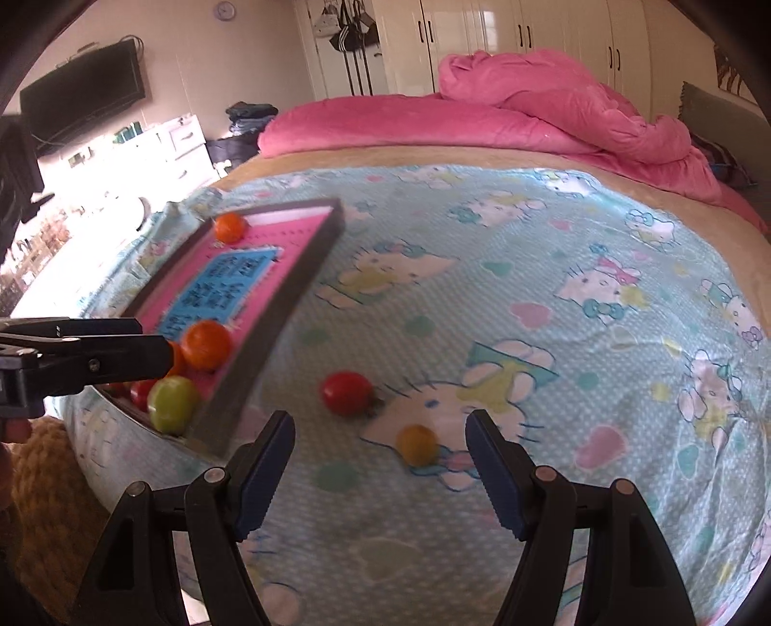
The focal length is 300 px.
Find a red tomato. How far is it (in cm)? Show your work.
Location: (347, 393)
Endpoints: (322, 399), (374, 388)
Size in pixels = sqrt((374 - 322)^2 + (399 - 388)^2) = 53 px
True size ≈ 3.3 cm
Distance = focal length * true size / size in pixels = 300 * 3.3 / 53 = 18.7 cm
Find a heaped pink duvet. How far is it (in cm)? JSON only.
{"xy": [530, 116], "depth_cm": 50.6}
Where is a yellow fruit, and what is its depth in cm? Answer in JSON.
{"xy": [417, 444], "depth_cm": 15.6}
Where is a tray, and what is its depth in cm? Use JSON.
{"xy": [289, 280], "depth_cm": 23.8}
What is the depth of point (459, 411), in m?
0.17
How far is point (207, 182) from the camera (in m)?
1.25
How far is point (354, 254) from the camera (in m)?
0.29
